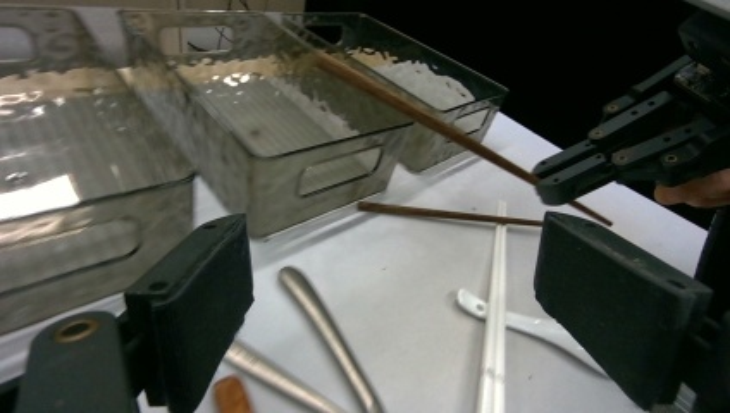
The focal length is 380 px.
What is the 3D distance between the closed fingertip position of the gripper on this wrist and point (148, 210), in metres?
0.148

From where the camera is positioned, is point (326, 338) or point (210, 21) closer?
point (326, 338)

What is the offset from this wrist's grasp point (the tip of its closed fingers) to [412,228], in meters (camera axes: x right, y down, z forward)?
(0.033, 0.011, 0.223)

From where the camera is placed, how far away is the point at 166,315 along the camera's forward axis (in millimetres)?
62

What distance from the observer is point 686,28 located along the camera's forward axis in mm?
190

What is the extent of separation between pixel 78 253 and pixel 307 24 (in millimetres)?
396

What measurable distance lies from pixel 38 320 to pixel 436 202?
30.8cm

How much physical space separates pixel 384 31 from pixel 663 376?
0.559 meters

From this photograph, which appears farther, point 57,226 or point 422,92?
point 422,92

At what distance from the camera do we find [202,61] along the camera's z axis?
1.402 feet

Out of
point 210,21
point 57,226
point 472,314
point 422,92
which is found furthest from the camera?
point 422,92

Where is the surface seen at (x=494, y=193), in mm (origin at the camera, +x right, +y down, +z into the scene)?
(144, -15, 413)

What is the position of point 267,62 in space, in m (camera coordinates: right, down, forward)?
(-0.122, -0.182, 0.469)

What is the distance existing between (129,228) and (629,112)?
13.02 inches

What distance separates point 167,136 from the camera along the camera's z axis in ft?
0.742

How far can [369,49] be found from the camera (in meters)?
0.573

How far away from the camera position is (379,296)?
10.63 inches

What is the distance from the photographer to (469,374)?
0.793 feet

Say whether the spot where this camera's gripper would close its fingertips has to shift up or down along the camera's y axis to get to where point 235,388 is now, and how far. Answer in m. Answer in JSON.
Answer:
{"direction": "down", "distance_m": 0.087}

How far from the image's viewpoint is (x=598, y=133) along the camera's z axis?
23.0cm

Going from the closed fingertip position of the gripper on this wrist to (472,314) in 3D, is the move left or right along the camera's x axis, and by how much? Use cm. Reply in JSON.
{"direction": "right", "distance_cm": 7.0}

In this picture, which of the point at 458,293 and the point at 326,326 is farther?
the point at 458,293

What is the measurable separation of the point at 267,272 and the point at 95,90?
25.6 cm

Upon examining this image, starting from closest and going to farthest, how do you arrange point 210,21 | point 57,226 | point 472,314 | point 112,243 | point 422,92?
point 57,226, point 112,243, point 472,314, point 210,21, point 422,92

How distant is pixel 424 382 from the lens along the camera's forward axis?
0.754 ft

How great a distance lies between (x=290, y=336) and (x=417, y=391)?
0.276ft

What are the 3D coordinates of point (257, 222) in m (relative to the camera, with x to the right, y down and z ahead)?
(-0.077, 0.011, 0.268)
